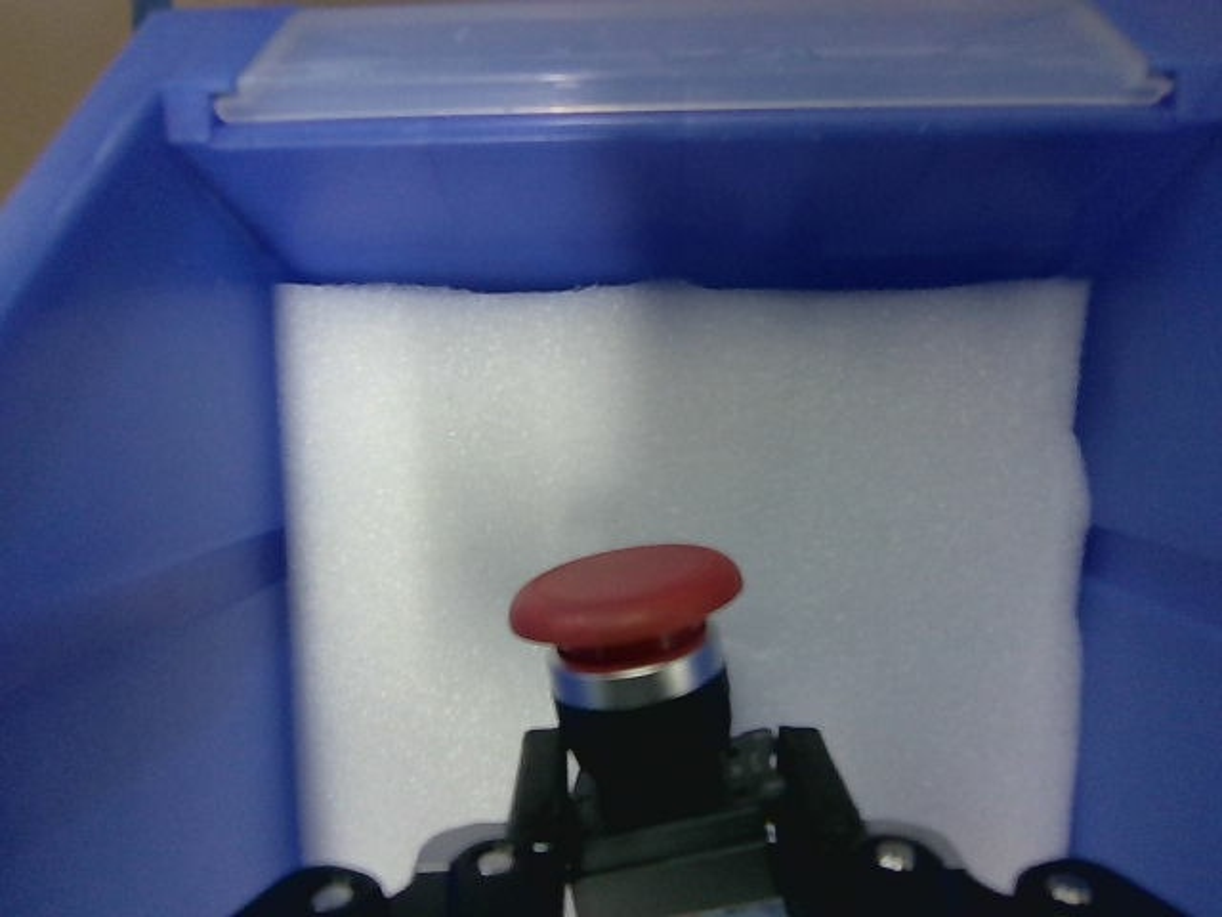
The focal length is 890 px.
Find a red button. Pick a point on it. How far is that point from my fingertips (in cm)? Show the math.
Where the fingertips would meet: at (684, 779), depth ≈ 16.0 cm
Red button: at (631, 606), depth ≈ 14.2 cm
Ahead = object depth - fingertip depth = 14.2 - 16.0 = -1.8 cm
Right of the fingertips ≈ -1.0 cm
Down from the fingertips ≈ -3.4 cm
Distance = sqrt(ahead^2 + right^2 + down^2) = sqrt((-1.8)^2 + (-1.0)^2 + (-3.4)^2) = 4.0 cm
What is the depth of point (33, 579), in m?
0.120
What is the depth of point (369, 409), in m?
0.190
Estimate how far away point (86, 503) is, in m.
0.131
